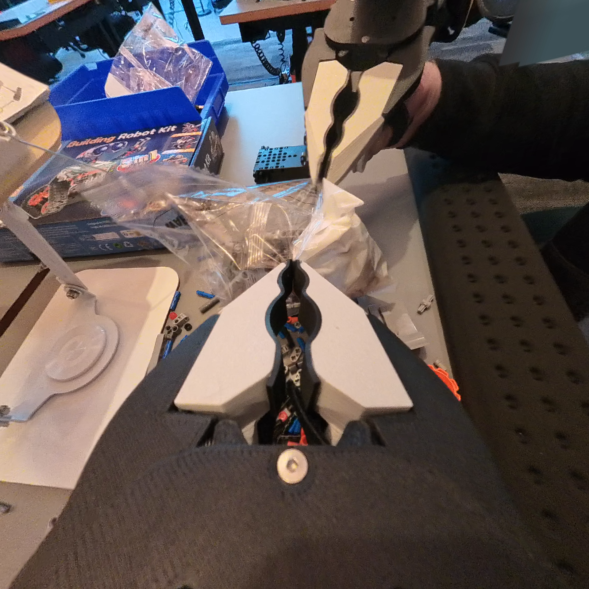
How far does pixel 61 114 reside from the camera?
1.318ft

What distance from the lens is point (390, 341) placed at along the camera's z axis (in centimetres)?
8.4

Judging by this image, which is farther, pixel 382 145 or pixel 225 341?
pixel 382 145

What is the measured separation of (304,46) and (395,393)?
1818mm

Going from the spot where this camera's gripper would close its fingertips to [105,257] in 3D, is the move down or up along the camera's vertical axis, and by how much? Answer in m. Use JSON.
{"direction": "up", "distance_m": 0.037}

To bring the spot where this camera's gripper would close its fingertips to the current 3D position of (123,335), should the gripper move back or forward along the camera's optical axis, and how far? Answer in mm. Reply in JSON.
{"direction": "forward", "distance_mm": 120}

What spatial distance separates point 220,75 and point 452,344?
645mm

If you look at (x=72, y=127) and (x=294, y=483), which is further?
(x=72, y=127)

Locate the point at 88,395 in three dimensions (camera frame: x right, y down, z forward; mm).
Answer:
(-201, 99, 242)

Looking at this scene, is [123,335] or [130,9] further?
[130,9]

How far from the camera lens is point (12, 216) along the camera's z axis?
0.197 meters

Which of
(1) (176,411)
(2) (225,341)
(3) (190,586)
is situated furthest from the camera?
(2) (225,341)

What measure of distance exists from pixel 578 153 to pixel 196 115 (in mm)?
506

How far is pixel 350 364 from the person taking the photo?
0.075 metres

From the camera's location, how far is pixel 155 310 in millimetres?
284

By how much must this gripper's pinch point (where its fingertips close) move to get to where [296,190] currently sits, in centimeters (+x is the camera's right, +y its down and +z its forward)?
(0.2, -5.8, 2.4)

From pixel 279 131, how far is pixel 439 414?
52.6cm

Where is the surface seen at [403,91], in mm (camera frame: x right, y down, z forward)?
(74, -138, 168)

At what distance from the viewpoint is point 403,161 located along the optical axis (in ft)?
1.202

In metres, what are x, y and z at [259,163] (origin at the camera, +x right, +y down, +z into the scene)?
(-0.052, -0.198, 0.372)

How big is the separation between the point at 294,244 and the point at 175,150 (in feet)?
1.046

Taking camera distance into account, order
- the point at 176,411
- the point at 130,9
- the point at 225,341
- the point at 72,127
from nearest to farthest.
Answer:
the point at 176,411 < the point at 225,341 < the point at 72,127 < the point at 130,9

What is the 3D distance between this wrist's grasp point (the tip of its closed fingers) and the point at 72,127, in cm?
53.1

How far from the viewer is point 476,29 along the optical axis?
87.80 inches

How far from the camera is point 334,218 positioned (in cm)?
15.1

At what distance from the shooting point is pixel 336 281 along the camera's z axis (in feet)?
0.522
